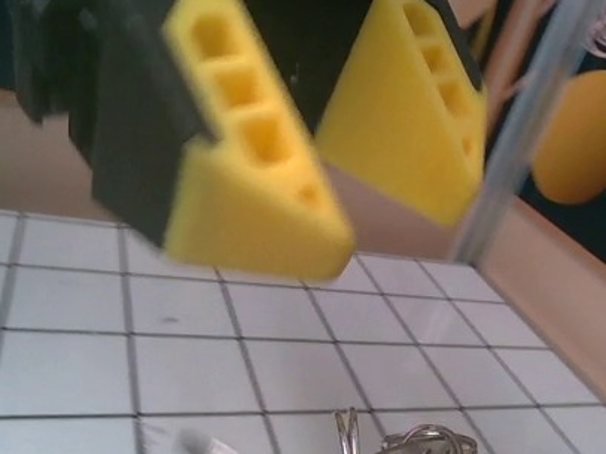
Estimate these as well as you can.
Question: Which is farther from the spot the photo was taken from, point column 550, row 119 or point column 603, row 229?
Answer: point column 550, row 119

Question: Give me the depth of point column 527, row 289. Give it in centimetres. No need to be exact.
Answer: 82

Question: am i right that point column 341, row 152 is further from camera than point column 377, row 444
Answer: no

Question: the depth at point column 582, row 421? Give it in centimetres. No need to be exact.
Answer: 58

